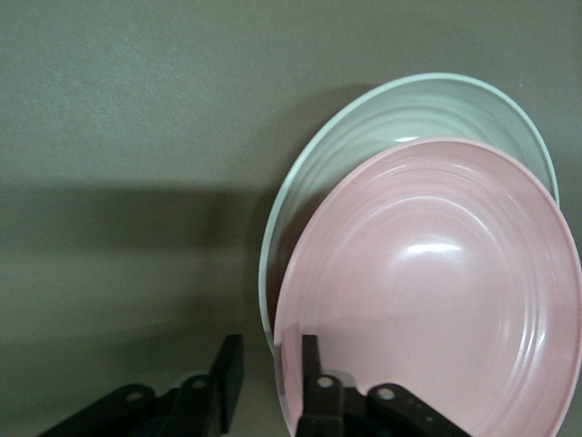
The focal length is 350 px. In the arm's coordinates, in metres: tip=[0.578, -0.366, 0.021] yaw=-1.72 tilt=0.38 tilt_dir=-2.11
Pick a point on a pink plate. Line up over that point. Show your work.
Pink plate: at (433, 273)
Going straight down, the gripper lands at: (271, 355)
Error right in the picture ~ 0.089 m
Error up in the picture ~ 0.028 m
Picture right, in the arm's axes = (cos(yaw), sin(yaw)) = (cos(-1.72), sin(-1.72)) = (-0.149, -0.989)
Picture up, in the arm's axes = (-sin(yaw), cos(yaw)) = (0.989, -0.149)
Move = error right * picture right + error up * picture up = 0.089 * (-0.149, -0.989) + 0.028 * (0.989, -0.149) = (0.014, -0.092) m
Goal = tip + move = (0.578, -0.366) + (0.014, -0.092) = (0.592, -0.458) m
Distance to move = sqrt(0.014**2 + (-0.092)**2) = 0.093 m
Lined up before the move (within 0.02 m)? 0.093 >= 0.02, so no
